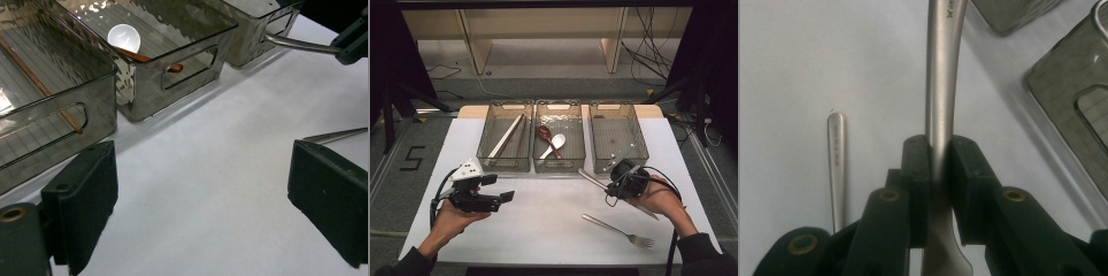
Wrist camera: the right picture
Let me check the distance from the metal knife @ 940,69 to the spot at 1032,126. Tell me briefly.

About 132 millimeters, straight-line.

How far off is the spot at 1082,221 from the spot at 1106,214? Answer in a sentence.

I'd say 19 millimeters.

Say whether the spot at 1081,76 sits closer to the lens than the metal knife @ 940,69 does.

No.

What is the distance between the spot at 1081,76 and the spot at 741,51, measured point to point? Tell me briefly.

Estimated: 233 millimeters.

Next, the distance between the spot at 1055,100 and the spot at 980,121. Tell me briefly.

Straight line: 52 millimeters.

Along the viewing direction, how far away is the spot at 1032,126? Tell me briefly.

192 millimeters.

